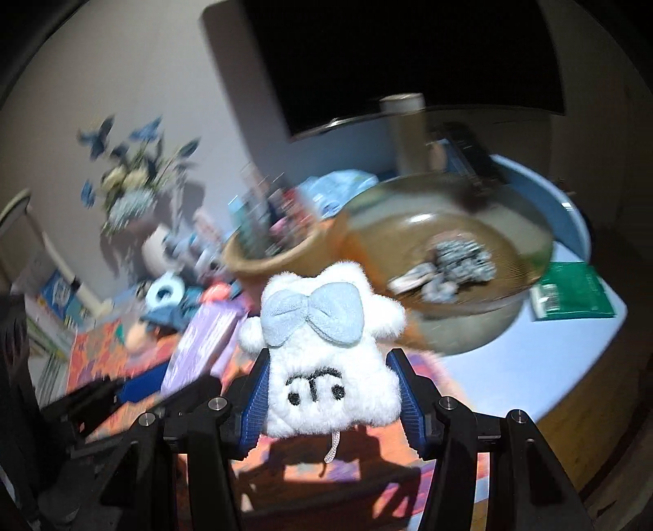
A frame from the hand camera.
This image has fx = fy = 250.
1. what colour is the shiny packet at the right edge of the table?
Green
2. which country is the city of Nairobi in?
Nairobi is in Kenya.
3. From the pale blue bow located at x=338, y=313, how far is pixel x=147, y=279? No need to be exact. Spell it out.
Sixty-seven centimetres
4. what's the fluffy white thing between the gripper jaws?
An upside-down plush toy
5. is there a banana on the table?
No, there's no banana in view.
